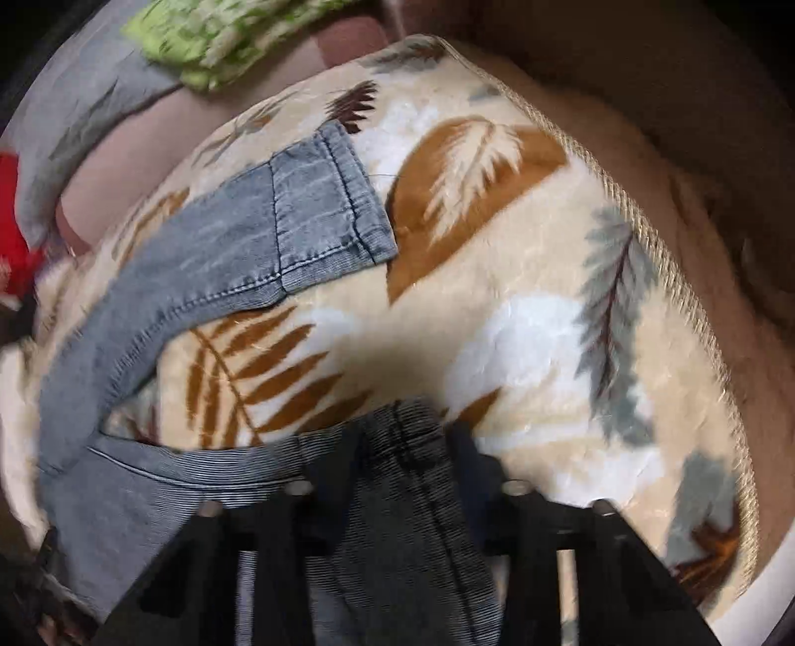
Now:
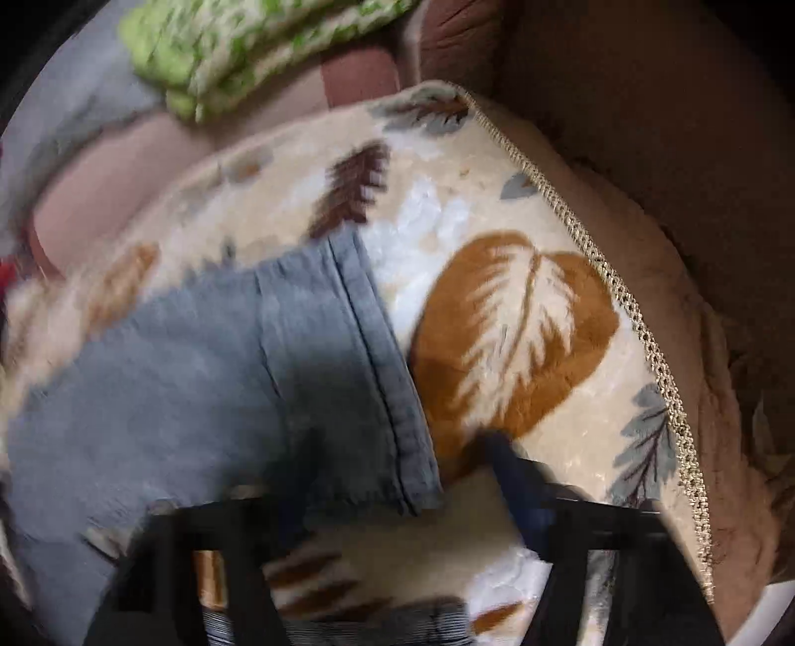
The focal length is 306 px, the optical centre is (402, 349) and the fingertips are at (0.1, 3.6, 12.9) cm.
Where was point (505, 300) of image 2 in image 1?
[462, 149]
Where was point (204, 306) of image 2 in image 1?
[232, 191]
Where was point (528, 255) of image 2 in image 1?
[484, 125]
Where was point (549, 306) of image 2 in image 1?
[498, 147]
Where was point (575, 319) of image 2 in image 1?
[521, 153]
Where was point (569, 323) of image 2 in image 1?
[517, 156]
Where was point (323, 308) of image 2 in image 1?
[315, 166]
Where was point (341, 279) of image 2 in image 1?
[328, 149]
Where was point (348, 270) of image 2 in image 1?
[333, 143]
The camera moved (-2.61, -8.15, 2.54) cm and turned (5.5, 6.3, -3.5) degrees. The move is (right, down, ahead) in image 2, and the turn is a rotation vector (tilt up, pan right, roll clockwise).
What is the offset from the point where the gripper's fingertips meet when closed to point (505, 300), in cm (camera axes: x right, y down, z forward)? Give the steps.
Match in image 1: (462, 149)
Lens distortion: too large to triangulate
Estimated depth ≈ 14.8 cm
Right of the camera ≈ 5.2 cm
Down from the camera ≈ -2.5 cm
Offset = (right, down, depth) - fingertips = (5.2, -2.5, 14.8) - (0.1, 3.6, 12.9) = (5.1, -6.1, 1.9) cm
Between the fingers? no
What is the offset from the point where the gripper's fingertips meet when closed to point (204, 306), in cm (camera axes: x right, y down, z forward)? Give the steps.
Match in image 1: (232, 191)
Lens distortion: too large to triangulate
Estimated depth ≈ 16.2 cm
Right of the camera ≈ -12.4 cm
Down from the camera ≈ -2.7 cm
Offset = (right, down, depth) - fingertips = (-12.4, -2.7, 16.2) - (0.1, 3.6, 12.9) = (-12.5, -6.3, 3.3) cm
Between the fingers? no
